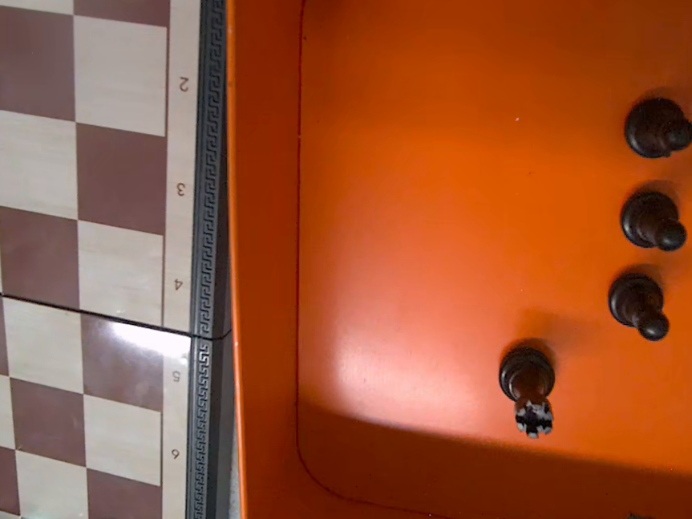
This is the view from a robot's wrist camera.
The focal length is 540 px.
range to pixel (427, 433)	19.5 centimetres
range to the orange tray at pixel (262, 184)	14.3 centimetres
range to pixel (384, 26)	16.0 centimetres
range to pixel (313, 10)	16.3 centimetres
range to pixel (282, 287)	17.1 centimetres
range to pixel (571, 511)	19.2 centimetres
